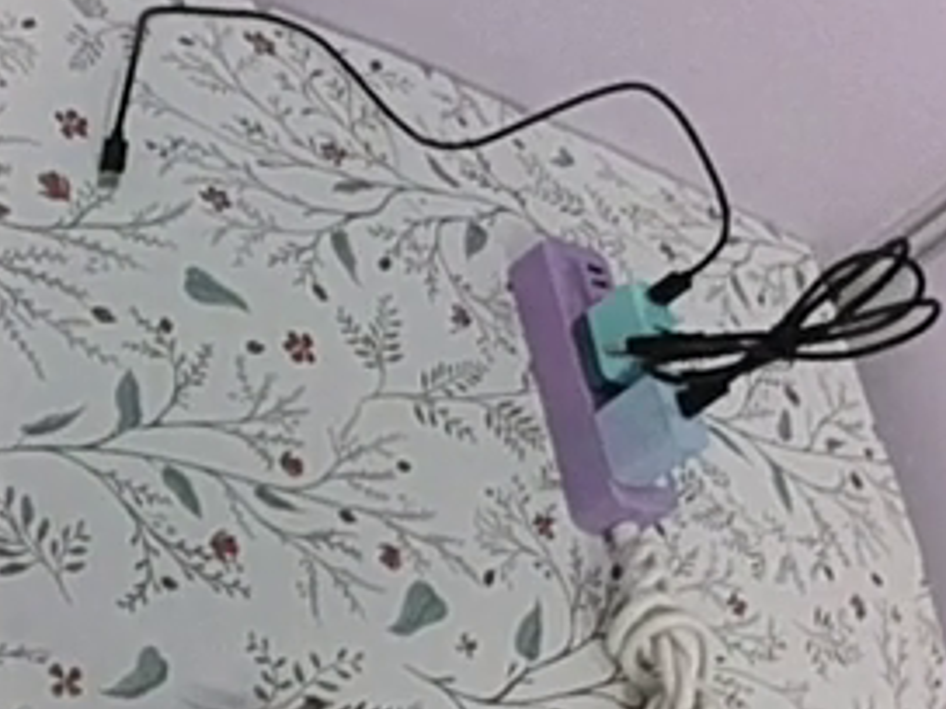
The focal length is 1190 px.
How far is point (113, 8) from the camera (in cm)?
55.8
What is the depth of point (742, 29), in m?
0.68
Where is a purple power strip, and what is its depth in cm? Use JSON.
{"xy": [558, 279], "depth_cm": 59.9}
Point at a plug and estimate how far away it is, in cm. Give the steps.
Position in the image: (652, 436)
Edge pixels: (616, 399), (673, 469)
Size in pixels = sqrt((673 - 616)**2 + (469 - 399)**2) = 90 px
Real size ~ 4.3 cm
Distance = focal length * real size / size in pixels = 1190 * 4.3 / 90 = 56.9 cm
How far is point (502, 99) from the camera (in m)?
0.71
